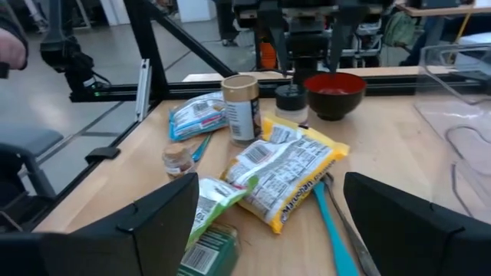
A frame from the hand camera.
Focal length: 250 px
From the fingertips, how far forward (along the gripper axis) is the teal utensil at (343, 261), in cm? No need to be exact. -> approx. 9 centimeters
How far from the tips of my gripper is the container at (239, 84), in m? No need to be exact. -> approx. 0.30 meters
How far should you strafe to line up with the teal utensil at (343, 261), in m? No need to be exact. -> 0.08 meters to the right
